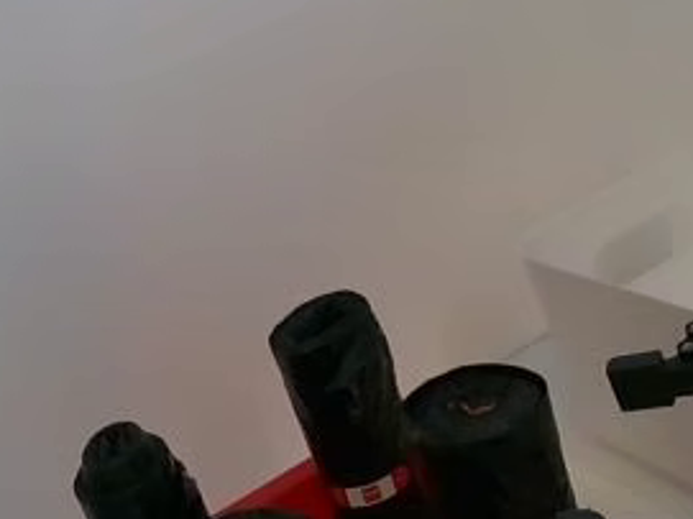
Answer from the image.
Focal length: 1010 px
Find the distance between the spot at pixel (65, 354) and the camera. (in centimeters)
50.7 centimeters
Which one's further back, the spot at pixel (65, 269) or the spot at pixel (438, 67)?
the spot at pixel (438, 67)
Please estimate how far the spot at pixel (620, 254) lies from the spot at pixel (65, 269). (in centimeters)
30.9 centimeters
